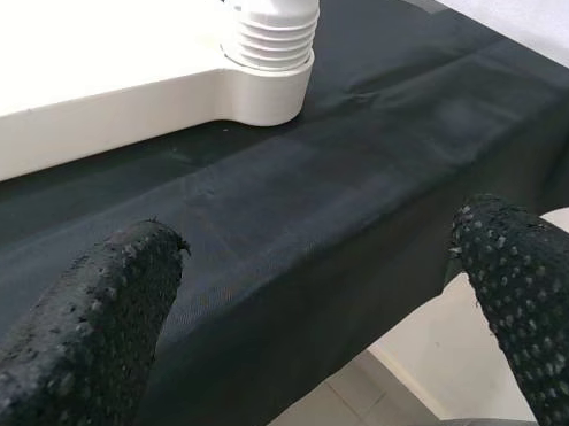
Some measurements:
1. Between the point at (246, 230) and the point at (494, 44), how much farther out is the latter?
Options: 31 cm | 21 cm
21 cm
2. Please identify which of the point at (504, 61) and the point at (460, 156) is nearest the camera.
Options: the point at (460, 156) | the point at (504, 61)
the point at (460, 156)
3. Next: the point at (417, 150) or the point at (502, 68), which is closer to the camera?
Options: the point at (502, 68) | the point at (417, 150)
the point at (417, 150)
